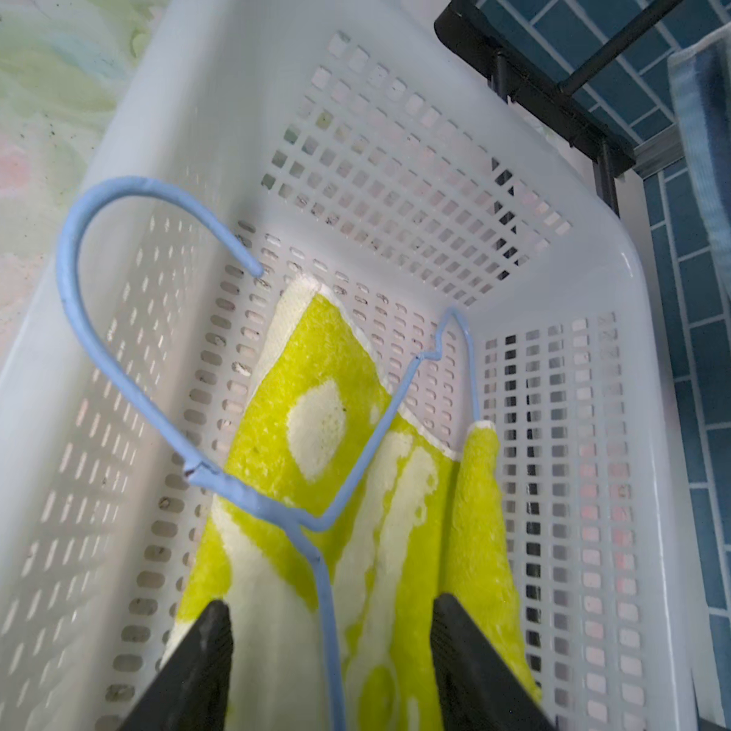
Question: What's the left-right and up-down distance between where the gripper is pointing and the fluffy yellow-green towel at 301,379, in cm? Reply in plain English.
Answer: About 1.0 cm to the left and 0.7 cm up.

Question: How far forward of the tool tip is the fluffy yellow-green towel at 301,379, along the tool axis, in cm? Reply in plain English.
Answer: About 9.9 cm.

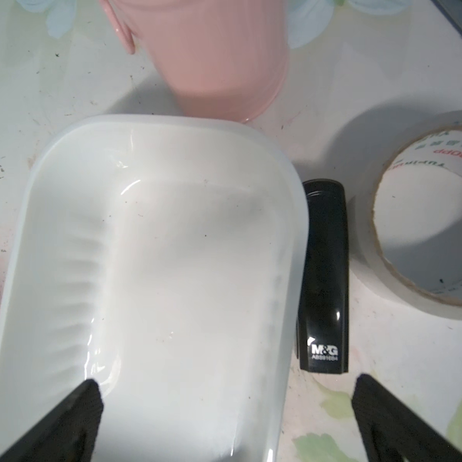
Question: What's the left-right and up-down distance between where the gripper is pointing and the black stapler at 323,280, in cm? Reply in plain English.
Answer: About 5.2 cm to the right and 1.0 cm up.

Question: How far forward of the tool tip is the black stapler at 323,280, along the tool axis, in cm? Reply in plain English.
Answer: About 5.0 cm.

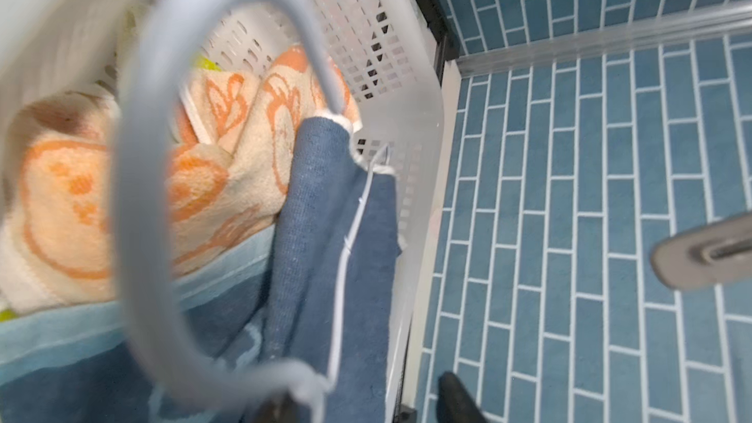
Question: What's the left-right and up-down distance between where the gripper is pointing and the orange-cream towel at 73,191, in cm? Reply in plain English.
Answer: About 9.7 cm to the left and 3.6 cm up.

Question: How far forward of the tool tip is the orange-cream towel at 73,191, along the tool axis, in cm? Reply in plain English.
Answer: About 4.0 cm.

